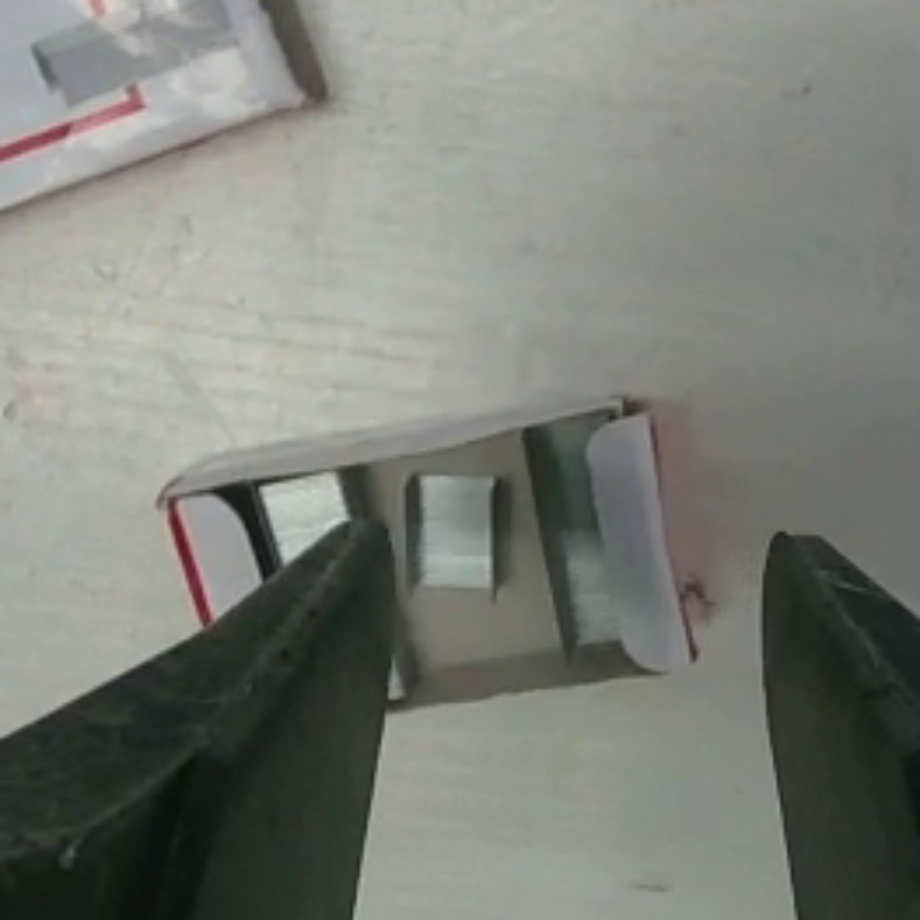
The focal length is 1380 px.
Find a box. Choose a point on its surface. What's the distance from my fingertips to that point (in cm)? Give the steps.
Where the fingertips would meet: at (574, 557), depth ≈ 14.9 cm
Box: at (519, 512), depth ≈ 19.6 cm
Ahead = object depth − fingertip depth = 19.6 − 14.9 = 4.7 cm
Right of the fingertips ≈ -0.9 cm
Down from the fingertips ≈ 0.0 cm
Distance = √(ahead² + right² + down²) = √(4.7² + (-0.9)² + 0.0²) = 4.8 cm
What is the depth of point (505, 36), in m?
0.18
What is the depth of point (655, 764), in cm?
20.9
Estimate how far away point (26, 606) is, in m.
0.21
